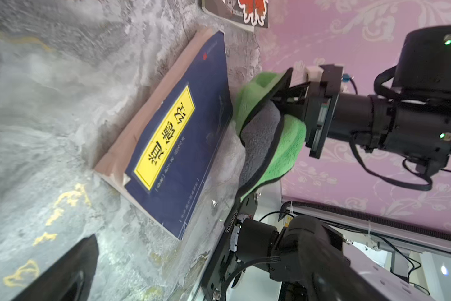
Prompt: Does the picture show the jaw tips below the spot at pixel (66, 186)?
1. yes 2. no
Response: 1. yes

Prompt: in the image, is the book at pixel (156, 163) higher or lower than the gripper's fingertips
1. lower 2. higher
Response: 2. higher

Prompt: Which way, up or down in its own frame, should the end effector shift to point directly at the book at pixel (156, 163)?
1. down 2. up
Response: 1. down

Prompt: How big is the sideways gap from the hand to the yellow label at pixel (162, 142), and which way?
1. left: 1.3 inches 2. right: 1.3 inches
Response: 1. left: 1.3 inches

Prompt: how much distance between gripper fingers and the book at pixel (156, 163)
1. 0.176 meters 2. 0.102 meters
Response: 2. 0.102 meters

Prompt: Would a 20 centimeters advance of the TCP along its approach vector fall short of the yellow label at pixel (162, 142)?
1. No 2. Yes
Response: 1. No

